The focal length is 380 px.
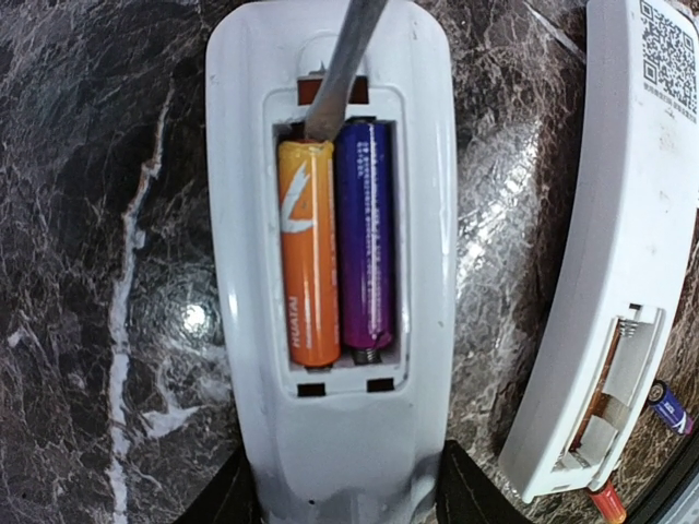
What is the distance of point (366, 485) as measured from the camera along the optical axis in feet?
0.253

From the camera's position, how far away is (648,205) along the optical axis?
6.8 centimetres

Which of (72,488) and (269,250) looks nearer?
(269,250)

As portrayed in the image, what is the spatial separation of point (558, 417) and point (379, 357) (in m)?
0.050

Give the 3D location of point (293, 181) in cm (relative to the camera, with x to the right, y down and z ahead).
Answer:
(-0.8, -1.4, 6.5)

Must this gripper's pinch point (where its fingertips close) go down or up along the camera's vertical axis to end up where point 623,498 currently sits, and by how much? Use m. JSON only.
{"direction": "down", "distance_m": 0.055}

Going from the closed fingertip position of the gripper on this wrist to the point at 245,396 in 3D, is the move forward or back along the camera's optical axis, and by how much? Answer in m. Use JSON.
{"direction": "back", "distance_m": 0.017}

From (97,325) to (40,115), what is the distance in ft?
0.197

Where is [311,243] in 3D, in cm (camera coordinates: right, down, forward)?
(-0.5, -0.3, 6.7)

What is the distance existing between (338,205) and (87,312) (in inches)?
2.85

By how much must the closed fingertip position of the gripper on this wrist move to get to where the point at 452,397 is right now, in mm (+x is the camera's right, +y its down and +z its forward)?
(28, -17, 3)

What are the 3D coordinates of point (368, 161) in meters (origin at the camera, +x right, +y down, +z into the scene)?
(0.005, -0.018, 0.066)

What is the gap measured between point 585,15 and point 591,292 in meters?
0.082

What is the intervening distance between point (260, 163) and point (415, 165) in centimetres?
2.8

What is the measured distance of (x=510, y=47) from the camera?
80 millimetres

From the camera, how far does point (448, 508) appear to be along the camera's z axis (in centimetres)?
7.8

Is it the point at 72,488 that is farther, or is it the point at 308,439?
the point at 72,488

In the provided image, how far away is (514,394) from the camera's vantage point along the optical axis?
0.097 m

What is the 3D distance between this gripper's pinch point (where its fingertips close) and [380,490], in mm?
16

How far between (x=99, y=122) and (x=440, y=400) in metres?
0.105

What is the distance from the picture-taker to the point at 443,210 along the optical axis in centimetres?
6.9

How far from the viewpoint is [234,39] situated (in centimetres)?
6.1

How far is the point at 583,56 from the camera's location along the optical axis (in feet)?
0.265

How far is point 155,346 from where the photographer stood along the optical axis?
0.087 m
